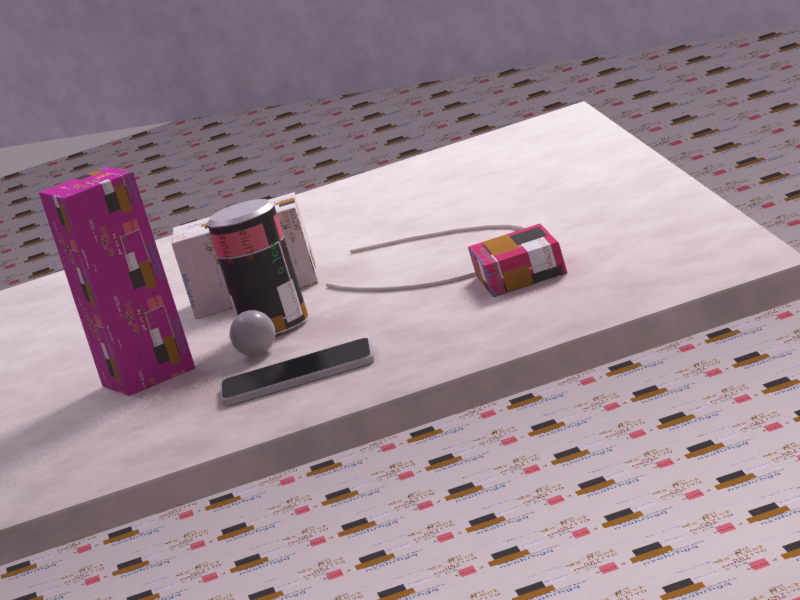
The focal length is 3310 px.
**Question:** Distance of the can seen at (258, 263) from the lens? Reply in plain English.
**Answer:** Looks like 3.11 meters.

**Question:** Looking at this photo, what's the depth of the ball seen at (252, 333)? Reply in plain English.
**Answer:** Approximately 3.06 meters.

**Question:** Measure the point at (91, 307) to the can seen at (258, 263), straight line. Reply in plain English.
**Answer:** Straight line: 0.16 meters.

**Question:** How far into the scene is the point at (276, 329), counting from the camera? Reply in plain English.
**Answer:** Approximately 3.13 meters.

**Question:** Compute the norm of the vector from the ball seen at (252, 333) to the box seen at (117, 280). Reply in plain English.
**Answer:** About 0.13 meters.

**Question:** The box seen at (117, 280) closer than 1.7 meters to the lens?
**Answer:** no

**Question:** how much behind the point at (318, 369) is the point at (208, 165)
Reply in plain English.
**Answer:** By about 4.13 meters.

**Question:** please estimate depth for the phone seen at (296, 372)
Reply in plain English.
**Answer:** Maybe 2.96 meters.

